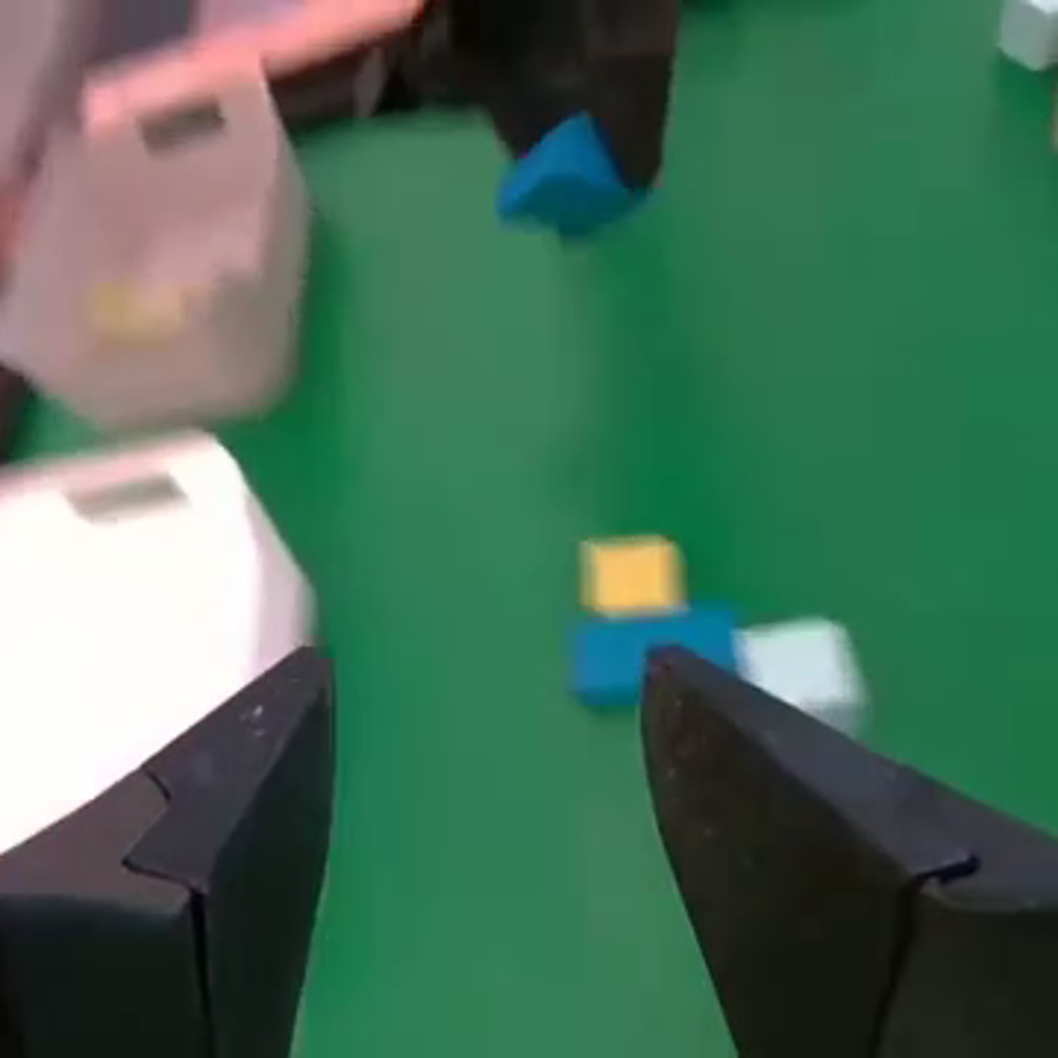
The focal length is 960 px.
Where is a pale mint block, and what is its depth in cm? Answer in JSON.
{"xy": [1050, 48], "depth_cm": 43.2}
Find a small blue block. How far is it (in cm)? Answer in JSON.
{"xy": [565, 192], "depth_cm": 26.7}
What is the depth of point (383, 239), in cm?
55.3
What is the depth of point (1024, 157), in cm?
41.5
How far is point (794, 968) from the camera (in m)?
0.075
